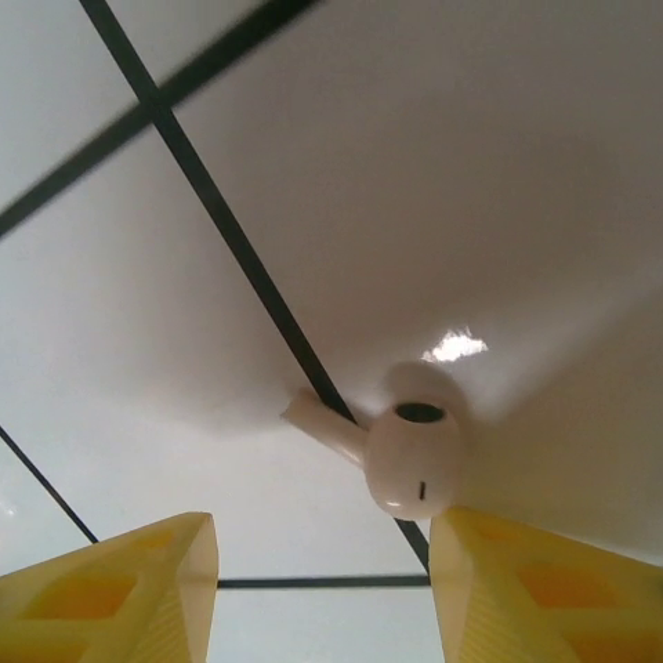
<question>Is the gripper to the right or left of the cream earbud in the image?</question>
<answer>Left</answer>
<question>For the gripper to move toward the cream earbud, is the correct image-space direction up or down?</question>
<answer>Up</answer>
